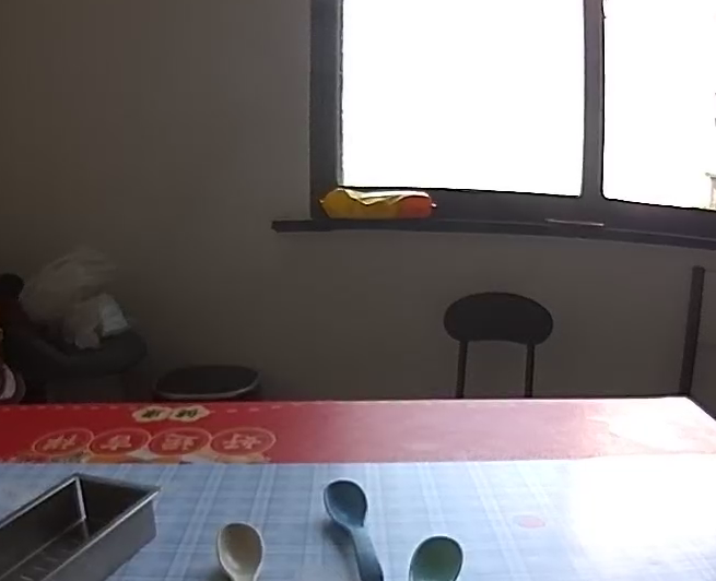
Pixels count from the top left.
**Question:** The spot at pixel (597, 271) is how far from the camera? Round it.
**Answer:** 158 cm.

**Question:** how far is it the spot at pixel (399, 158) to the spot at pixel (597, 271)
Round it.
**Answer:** 56 cm.

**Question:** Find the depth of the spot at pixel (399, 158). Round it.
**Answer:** 168 cm.

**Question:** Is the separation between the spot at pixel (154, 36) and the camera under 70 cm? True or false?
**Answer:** False.

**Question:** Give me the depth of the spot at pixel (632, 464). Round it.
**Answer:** 65 cm.

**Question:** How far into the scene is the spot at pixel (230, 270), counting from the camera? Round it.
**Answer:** 156 cm.

